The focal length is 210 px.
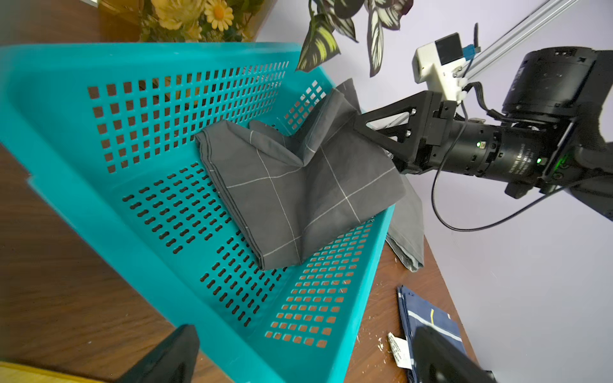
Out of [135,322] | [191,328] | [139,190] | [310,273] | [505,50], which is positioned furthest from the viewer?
[505,50]

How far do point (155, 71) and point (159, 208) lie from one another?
11.9 cm

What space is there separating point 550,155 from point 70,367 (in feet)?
1.42

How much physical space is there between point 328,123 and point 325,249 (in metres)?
0.15

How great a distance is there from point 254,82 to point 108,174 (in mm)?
187

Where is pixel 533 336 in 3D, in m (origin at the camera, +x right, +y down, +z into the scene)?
(0.535, 0.304, 0.499)

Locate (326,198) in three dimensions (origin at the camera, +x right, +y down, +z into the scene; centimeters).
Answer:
(2.6, 0.1, 27.4)

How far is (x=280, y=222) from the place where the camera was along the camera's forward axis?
27.5cm

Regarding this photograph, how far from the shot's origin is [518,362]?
518 mm

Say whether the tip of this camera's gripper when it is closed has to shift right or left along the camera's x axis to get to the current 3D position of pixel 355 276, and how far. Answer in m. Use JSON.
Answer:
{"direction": "right", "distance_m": 0.048}

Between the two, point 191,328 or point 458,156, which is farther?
point 458,156

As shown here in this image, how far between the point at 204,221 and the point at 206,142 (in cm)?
8.7

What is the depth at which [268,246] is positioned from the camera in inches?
10.21

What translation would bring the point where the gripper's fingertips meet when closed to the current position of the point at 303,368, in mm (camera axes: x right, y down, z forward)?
(-2, 68, 63)

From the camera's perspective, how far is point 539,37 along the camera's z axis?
53.3cm

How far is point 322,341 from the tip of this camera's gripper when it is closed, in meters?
0.09

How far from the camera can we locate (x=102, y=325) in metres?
0.16

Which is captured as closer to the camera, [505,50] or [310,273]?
[310,273]

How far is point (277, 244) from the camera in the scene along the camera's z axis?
26.6 cm

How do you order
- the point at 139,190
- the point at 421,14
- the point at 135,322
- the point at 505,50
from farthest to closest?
the point at 505,50 → the point at 421,14 → the point at 139,190 → the point at 135,322

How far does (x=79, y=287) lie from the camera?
0.16 metres

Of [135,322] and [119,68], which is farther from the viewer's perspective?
[135,322]

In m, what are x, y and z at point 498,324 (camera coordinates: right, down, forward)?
(0.493, 0.301, 0.545)

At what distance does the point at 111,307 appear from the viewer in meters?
0.17

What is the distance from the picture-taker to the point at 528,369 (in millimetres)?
504

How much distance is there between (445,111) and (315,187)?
162 millimetres

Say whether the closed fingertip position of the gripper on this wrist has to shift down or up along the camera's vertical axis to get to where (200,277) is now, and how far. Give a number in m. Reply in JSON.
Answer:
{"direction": "down", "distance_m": 0.026}
